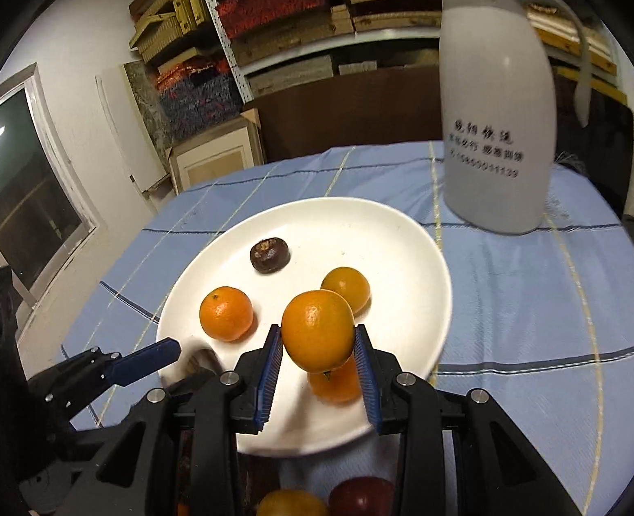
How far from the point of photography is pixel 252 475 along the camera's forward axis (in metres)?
0.118

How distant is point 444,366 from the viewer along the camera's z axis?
0.147 metres

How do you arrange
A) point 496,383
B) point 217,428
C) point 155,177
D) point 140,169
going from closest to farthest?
1. point 217,428
2. point 496,383
3. point 140,169
4. point 155,177

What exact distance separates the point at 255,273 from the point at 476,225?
248mm

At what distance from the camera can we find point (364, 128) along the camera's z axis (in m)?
0.909

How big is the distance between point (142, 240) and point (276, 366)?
520 millimetres

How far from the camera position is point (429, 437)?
0.160 ft

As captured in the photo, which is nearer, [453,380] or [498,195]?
[453,380]

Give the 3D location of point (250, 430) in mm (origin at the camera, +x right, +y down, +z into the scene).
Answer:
(-21, 53, 62)

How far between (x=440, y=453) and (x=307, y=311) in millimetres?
79

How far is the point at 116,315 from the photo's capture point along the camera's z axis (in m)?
0.294

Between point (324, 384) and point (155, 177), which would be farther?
point (155, 177)

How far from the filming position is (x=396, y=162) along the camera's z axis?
0.381 meters

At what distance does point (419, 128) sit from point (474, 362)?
959mm

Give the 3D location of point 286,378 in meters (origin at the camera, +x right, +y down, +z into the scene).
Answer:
(-0.022, 0.086, 0.165)

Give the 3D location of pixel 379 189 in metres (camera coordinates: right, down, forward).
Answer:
(0.087, -0.095, 0.333)

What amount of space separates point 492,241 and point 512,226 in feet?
0.105

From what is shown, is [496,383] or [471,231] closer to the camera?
[496,383]

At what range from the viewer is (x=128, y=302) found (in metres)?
0.309

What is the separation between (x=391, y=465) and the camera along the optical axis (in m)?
0.109

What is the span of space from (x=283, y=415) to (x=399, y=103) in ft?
3.352

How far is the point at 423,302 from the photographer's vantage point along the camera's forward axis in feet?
0.552

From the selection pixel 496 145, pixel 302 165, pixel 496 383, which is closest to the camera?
pixel 496 383
